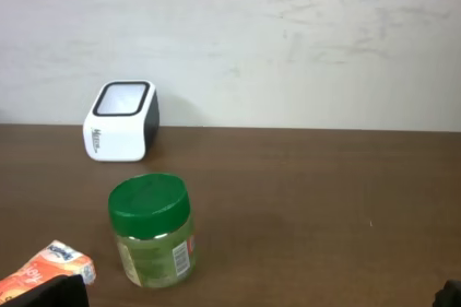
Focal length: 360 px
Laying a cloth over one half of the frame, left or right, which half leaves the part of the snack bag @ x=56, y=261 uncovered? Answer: right
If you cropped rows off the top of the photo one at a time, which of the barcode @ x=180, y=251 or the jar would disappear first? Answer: the jar
